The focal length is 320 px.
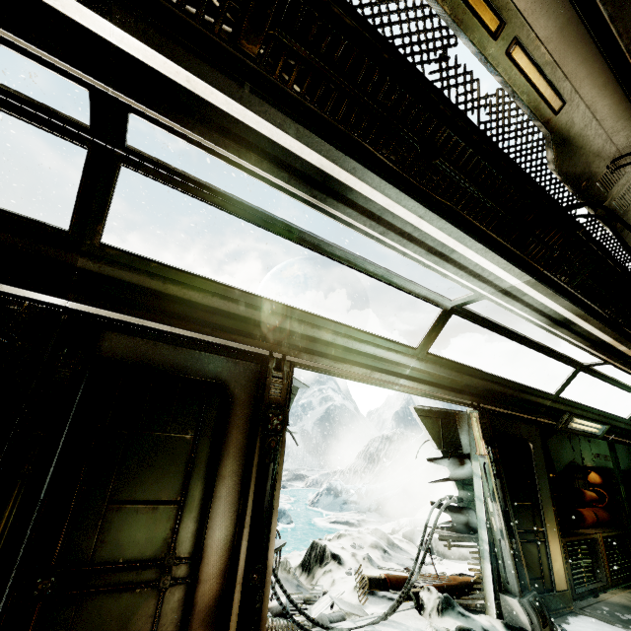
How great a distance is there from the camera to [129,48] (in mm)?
1537

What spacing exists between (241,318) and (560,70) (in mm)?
2929

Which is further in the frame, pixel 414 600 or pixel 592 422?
pixel 592 422

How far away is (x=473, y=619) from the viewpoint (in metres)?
3.94

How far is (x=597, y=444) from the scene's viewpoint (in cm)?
714

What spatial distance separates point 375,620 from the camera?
3834 mm

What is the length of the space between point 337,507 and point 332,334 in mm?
17018

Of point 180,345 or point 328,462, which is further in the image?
point 328,462

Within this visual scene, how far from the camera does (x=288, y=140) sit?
192cm

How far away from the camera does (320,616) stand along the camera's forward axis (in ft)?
12.6

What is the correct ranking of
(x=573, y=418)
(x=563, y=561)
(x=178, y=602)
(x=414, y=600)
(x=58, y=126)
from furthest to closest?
(x=573, y=418), (x=563, y=561), (x=414, y=600), (x=178, y=602), (x=58, y=126)

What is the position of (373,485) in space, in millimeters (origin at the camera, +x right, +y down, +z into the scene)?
(3456, 10192, 18906)

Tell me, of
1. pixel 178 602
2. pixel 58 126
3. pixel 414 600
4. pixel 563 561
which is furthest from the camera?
pixel 563 561

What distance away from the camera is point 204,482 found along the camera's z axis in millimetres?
2660

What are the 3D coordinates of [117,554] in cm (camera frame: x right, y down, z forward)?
(-140, 169, 224)

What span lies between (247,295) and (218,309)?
0.29 metres

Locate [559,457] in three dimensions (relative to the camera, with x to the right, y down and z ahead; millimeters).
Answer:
(4574, 2671, 5914)

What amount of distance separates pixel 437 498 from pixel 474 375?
14.4 meters

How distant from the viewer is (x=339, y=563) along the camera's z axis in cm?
613

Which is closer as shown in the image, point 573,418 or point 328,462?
point 573,418

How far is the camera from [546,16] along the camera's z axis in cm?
179

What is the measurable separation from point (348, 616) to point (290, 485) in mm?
22766

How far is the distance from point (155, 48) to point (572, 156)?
286cm
